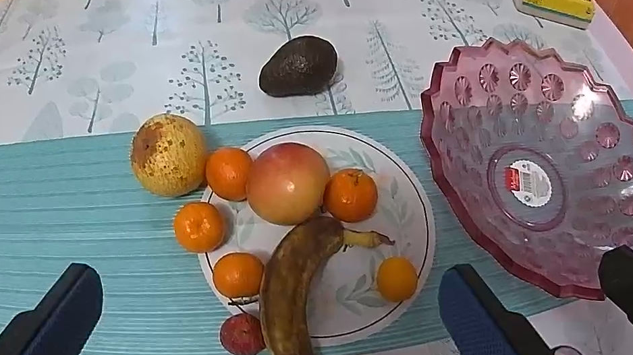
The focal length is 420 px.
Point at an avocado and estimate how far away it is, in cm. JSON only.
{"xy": [298, 75], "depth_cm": 39.6}
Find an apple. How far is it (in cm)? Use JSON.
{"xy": [289, 181], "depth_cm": 30.7}
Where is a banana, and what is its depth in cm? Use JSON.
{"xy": [293, 294], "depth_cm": 27.3}
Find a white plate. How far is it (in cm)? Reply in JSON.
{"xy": [395, 167], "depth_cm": 37.5}
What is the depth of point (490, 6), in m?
0.521
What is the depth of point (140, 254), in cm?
33.4
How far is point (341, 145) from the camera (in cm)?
39.1
